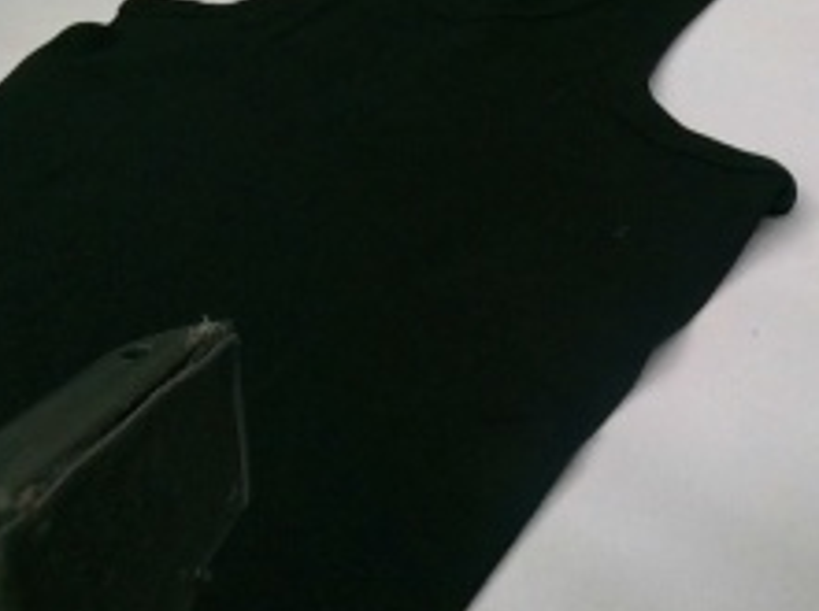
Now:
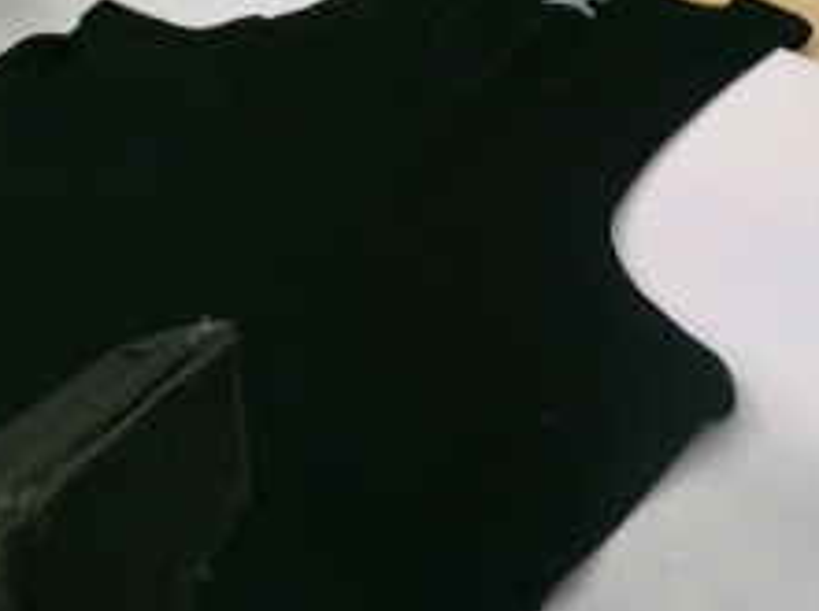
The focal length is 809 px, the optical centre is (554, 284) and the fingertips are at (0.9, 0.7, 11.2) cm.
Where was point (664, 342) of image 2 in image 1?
[719, 155]
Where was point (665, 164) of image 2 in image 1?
[691, 39]
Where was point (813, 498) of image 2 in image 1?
out of view
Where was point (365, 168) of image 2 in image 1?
[405, 78]
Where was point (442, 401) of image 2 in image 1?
[514, 231]
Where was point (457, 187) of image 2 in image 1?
[497, 78]
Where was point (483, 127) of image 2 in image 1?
[512, 35]
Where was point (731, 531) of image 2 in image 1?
[816, 292]
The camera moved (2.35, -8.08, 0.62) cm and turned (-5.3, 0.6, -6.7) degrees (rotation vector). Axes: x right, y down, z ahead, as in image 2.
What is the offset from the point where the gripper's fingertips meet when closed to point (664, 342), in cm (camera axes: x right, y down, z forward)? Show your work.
Match in image 1: (719, 155)
Lens distortion: small
With the camera's turn undone = (719, 155) rotated by (5.3, -0.6, 6.7) degrees = (732, 98)
Parallax in y = 98 - 342 = -244 px
Pixels from centre = 98 - 284 = -186 px
Depth = (focal length * move down - pixels from centre * move ahead) / parallax = (809 * (-8.08) - (-186) * 0.62) / (-244) = (-6536.72 - (-115.32)) / (-244) = -6421.4 / (-244) = 26.3 cm
Right of the camera = (x - centre x) * depth / focal length = (664 - 554) * 26.3 / 809 = 3.6 cm
Down from the camera = (y - centre y) * depth / focal length = (342 - 284) * 26.3 / 809 = 1.9 cm
From the fingertips = (right, down, depth) - fingertips = (3.6, 1.9, 26.3) - (0.9, 0.7, 11.2) = (2.7, 1.2, 15.1) cm
If I closed now, would that point be between the fingertips? no
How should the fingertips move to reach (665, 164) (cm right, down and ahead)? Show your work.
Match in image 1: (691, 39)
Lens distortion: small
With the camera's turn undone = (691, 39) rotated by (5.3, -0.6, 6.7) degrees = (720, -27)
Parallax in y = -27 - 164 = -191 px
Pixels from centre = -27 - 284 = -311 px
Depth = (focal length * move down - pixels from centre * move ahead) / parallax = (809 * (-8.08) - (-311) * 0.62) / (-191) = (-6536.72 - (-192.82)) / (-191) = -6343.9 / (-191) = 33.2 cm
Right of the camera = (x - centre x) * depth / focal length = (665 - 554) * 33.2 / 809 = 4.6 cm
Down from the camera = (y - centre y) * depth / focal length = (164 - 284) * 33.2 / 809 = -4.9 cm
From the fingertips = (right, down, depth) - fingertips = (4.6, -4.9, 33.2) - (0.9, 0.7, 11.2) = (3.7, -5.6, 22.0) cm
If I closed now, would that point be between the fingertips? no
